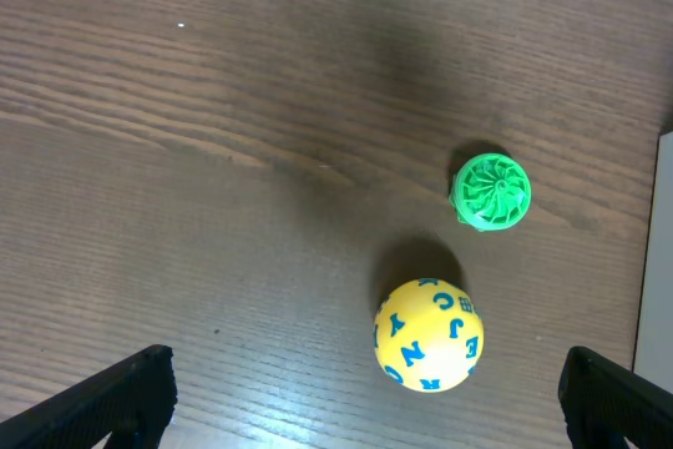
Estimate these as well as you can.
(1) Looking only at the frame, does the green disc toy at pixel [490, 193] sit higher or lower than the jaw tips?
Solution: The green disc toy at pixel [490, 193] is higher in the frame.
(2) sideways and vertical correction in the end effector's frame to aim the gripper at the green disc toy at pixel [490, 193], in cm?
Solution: You'd move 8.4 centimetres right and 2.6 centimetres down.
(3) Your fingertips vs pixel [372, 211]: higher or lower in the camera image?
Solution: In the camera image, the fingertips appear lower than pixel [372, 211].
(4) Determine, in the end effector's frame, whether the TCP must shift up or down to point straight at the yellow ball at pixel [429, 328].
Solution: Move the gripper down.
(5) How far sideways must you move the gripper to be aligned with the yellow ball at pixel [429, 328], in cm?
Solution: Best guess: 3.7 centimetres right.
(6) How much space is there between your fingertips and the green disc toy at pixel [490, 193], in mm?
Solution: The gap is 197 millimetres.
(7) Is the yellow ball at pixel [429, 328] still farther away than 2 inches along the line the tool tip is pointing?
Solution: Yes
